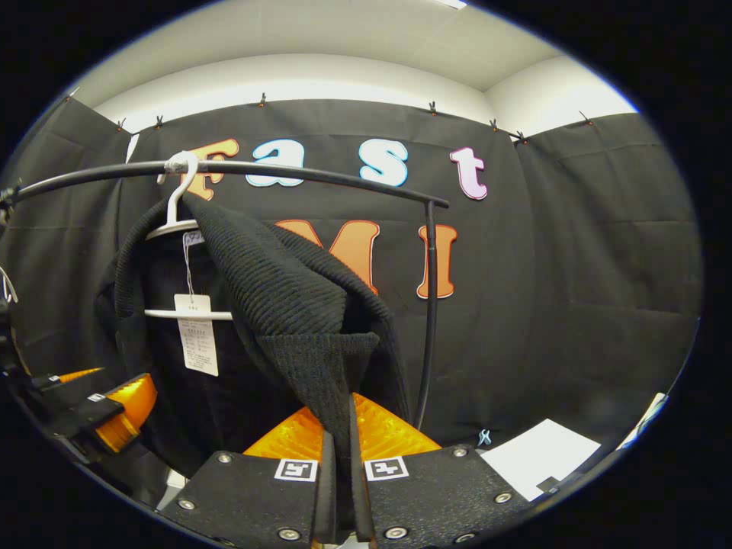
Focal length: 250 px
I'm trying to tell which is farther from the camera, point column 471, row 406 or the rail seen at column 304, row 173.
Point column 471, row 406.
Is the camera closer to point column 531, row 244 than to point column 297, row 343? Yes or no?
No.
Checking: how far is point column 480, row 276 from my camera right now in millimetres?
1014 millimetres.
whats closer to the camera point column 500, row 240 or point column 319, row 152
Point column 319, row 152.
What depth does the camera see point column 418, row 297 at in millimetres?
960 millimetres.
